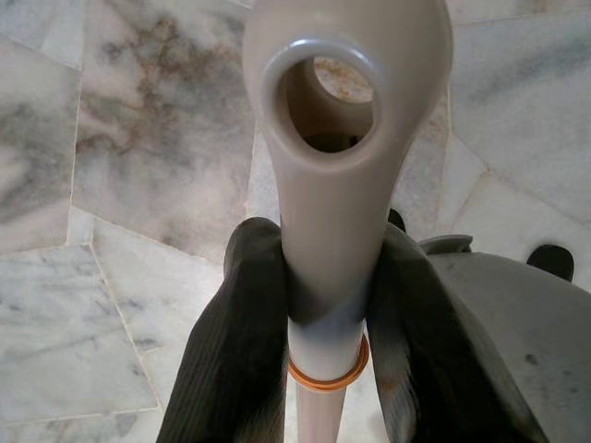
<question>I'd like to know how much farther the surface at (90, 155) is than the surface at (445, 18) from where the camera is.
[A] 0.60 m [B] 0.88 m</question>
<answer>[A] 0.60 m</answer>
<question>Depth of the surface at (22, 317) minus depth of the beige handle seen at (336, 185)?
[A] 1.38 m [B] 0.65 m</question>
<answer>[B] 0.65 m</answer>
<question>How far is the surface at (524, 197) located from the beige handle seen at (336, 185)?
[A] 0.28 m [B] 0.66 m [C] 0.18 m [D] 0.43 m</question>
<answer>[B] 0.66 m</answer>
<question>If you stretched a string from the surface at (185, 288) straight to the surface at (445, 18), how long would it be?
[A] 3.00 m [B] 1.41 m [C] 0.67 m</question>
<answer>[C] 0.67 m</answer>
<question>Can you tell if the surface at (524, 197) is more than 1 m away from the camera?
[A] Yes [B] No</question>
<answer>[B] No</answer>
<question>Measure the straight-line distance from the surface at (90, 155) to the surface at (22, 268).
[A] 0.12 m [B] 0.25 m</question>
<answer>[B] 0.25 m</answer>
